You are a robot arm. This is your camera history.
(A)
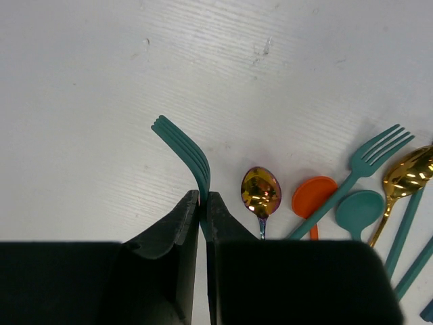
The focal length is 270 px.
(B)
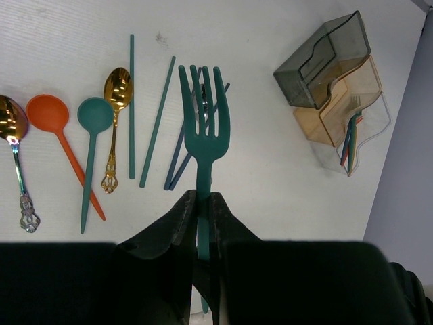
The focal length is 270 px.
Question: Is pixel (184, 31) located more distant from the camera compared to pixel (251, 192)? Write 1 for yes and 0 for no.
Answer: 0

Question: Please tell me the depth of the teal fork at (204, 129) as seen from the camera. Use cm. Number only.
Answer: 12.7

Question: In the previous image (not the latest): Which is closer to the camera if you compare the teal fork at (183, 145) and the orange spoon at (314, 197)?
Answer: teal fork

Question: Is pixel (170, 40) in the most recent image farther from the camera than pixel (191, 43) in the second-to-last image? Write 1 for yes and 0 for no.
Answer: 1

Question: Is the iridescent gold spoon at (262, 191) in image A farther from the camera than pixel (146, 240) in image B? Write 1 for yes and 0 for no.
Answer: 1

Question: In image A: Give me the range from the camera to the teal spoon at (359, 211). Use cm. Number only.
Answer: 22.4

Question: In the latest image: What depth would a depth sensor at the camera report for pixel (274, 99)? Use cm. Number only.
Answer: 45.9

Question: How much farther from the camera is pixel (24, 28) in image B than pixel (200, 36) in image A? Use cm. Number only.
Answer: 6.9

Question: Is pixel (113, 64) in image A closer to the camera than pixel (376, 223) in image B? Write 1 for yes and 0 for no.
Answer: 1

